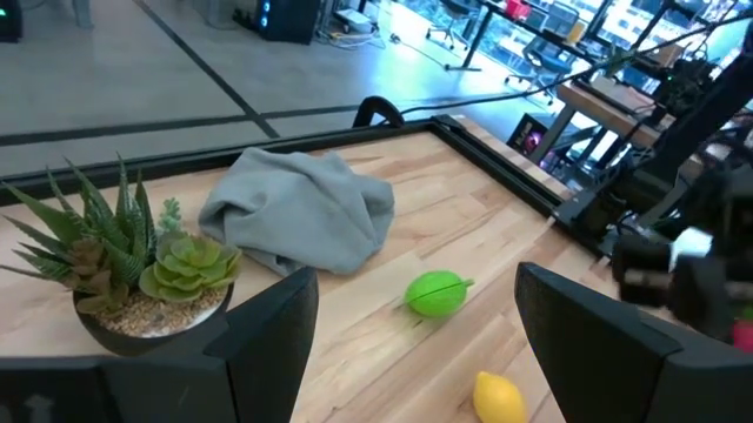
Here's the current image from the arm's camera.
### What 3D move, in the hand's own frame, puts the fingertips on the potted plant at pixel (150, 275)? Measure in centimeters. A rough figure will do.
17cm to the left; 7cm down; 14cm forward

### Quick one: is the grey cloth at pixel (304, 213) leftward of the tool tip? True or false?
true

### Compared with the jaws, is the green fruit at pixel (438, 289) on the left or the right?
right

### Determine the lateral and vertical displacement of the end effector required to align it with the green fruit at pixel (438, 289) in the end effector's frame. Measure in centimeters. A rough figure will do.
5cm to the right; 16cm down

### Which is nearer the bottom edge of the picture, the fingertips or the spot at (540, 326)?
the spot at (540, 326)

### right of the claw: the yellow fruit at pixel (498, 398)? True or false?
true

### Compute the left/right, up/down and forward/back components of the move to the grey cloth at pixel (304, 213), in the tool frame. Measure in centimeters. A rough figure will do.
9cm to the left; 8cm down; 28cm forward

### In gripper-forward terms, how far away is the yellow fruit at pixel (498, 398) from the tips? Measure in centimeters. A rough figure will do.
16cm

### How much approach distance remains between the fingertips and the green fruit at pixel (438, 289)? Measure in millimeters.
256mm

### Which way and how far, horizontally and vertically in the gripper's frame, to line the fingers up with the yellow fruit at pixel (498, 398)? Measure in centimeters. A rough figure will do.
9cm to the right; 21cm down

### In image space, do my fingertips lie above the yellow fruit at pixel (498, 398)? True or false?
true

